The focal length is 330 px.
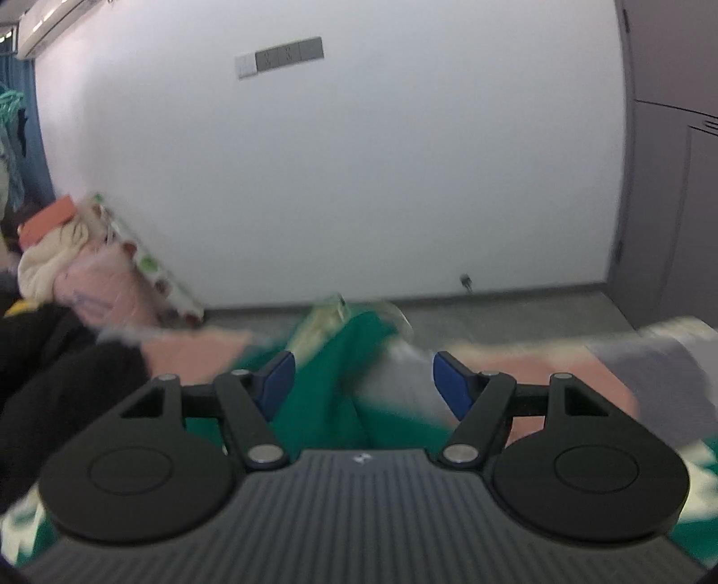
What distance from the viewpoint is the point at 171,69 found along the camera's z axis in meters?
1.047

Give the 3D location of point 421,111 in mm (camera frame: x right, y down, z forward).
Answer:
(201, -677, 1128)

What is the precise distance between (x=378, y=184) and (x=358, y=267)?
1.283 ft

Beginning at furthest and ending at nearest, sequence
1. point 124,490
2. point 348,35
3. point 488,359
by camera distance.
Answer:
1. point 348,35
2. point 488,359
3. point 124,490

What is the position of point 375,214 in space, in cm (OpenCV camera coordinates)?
(2.8, -31.2, 136.5)

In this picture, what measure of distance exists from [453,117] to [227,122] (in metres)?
0.921

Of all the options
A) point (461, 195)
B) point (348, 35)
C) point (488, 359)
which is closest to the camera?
point (488, 359)

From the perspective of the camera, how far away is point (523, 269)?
1.427 m

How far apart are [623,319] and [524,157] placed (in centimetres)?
87.4

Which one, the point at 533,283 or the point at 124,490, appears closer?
the point at 124,490

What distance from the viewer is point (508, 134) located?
3.707 ft

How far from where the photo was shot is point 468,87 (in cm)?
105.7

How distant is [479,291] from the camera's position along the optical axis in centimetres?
150.4

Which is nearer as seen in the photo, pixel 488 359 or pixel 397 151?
pixel 488 359

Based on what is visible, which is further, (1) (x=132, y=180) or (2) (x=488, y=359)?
(1) (x=132, y=180)

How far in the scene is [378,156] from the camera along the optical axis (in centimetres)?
123.6

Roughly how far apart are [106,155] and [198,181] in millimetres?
642

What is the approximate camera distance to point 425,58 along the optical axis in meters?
1.017

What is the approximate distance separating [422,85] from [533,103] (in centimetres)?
44.7

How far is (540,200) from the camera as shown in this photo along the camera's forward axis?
1.250 metres

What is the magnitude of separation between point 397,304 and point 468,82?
1032mm

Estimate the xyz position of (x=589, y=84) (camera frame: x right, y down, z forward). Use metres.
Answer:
(0.905, -0.839, 0.948)

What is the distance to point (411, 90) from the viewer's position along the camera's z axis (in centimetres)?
108.9
